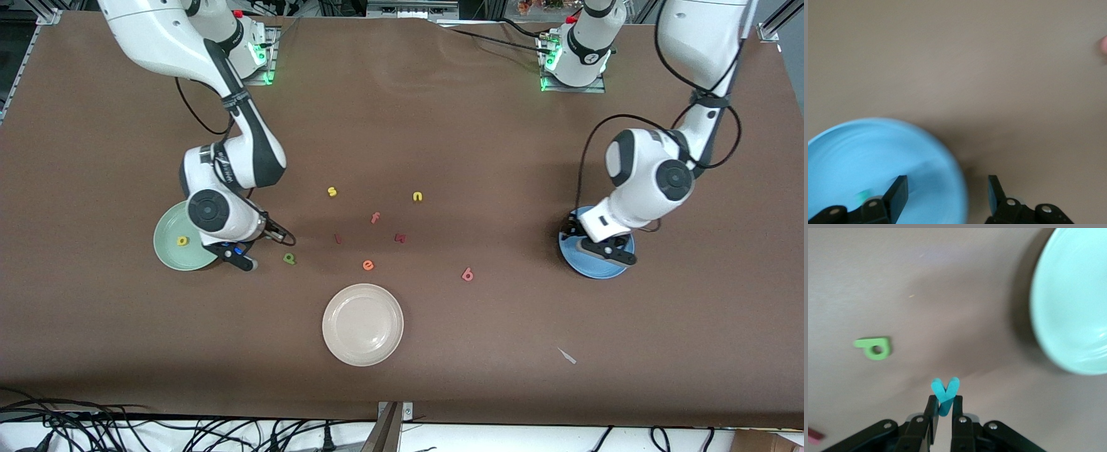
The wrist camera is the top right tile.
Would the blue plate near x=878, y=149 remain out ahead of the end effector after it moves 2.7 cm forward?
Yes

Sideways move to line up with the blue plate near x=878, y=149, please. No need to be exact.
3 in to the left, roughly.

